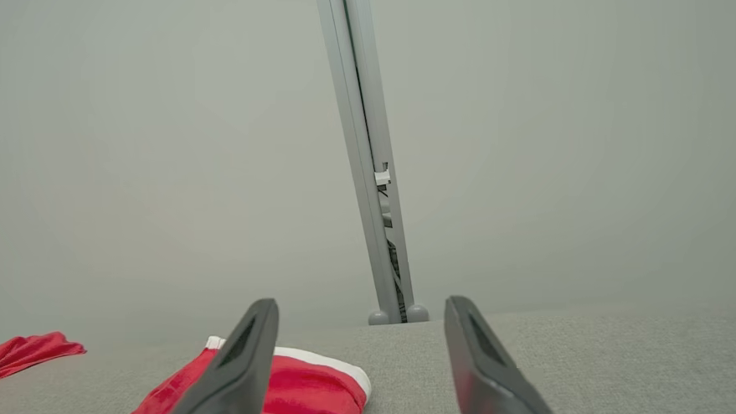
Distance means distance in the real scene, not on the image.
| the point at [613, 258] → the point at [571, 111] length | 0.243 m |
| depth margin the point at [285, 261] over the point at [680, 401] | 0.456 m |
| closer one (the point at [522, 398], the point at [613, 258]) | the point at [522, 398] |
| depth at the point at [580, 272] | 0.669 m |
| the point at [571, 111] depth estimate | 0.616 m |
